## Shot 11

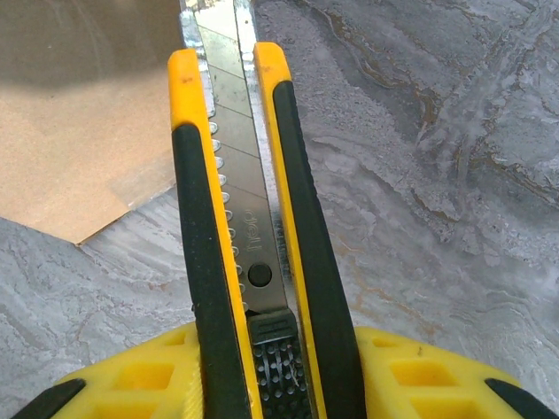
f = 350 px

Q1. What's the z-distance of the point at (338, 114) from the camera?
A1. In this image, the depth of the point at (338, 114) is roughly 0.261 metres.

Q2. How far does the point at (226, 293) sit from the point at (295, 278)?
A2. As the crow flies, the point at (295, 278) to the point at (226, 293) is 0.015 metres.

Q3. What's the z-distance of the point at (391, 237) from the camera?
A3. The z-distance from the camera to the point at (391, 237) is 0.241 metres.

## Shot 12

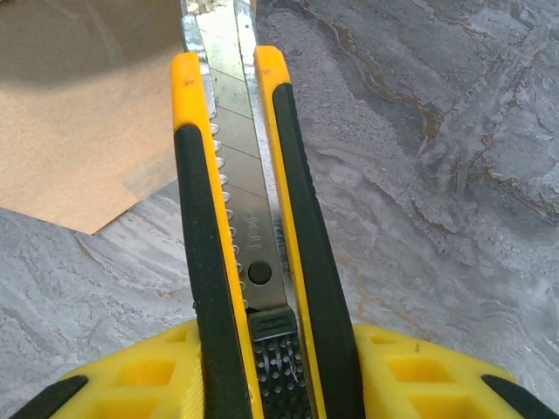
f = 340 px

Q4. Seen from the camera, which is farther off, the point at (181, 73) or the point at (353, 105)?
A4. Of the point at (181, 73) and the point at (353, 105), the more remote from the camera is the point at (353, 105).

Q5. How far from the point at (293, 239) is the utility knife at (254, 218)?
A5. From the utility knife at (254, 218) to the point at (293, 239) it is 0.013 metres.

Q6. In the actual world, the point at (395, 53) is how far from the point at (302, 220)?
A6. The distance separating the point at (395, 53) and the point at (302, 220) is roughly 0.264 metres.

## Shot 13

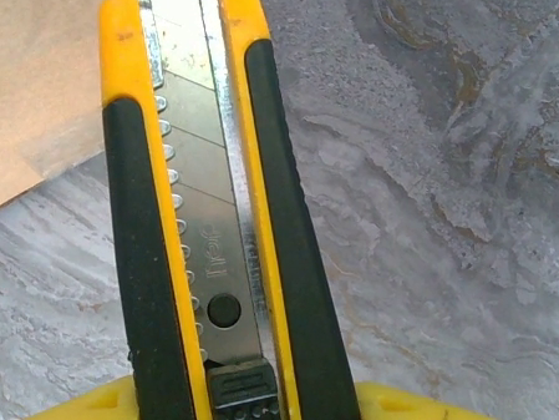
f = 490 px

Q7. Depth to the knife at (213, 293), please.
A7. From the look of it, the knife at (213, 293) is 0.080 metres from the camera.

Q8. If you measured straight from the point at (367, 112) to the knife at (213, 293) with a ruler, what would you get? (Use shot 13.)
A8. In the real scene, the point at (367, 112) and the knife at (213, 293) are separated by 0.209 metres, point to point.

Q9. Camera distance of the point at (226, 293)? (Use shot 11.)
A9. The depth at the point at (226, 293) is 0.071 metres.

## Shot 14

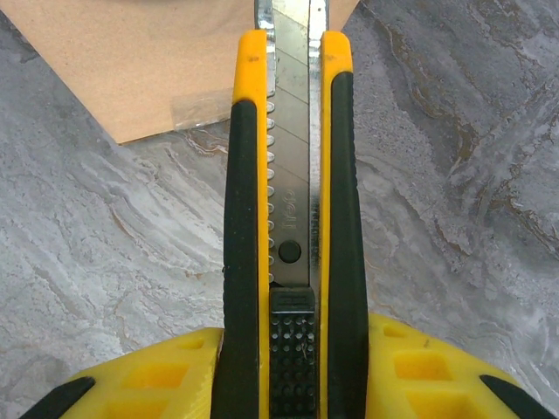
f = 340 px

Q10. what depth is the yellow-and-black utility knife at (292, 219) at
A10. The yellow-and-black utility knife at (292, 219) appears at a camera distance of 0.085 metres.

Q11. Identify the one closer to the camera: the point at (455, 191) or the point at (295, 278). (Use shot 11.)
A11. Between the point at (295, 278) and the point at (455, 191), the nearer to the camera turns out to be the point at (295, 278).

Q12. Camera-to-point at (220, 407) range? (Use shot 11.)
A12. From the lens, the point at (220, 407) is about 0.067 metres away.

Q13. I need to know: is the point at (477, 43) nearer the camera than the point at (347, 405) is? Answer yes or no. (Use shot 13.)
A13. No.

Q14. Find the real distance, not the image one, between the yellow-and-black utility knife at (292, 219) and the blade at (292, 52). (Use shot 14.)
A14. Measured point to point, the yellow-and-black utility knife at (292, 219) and the blade at (292, 52) are 0.043 metres apart.

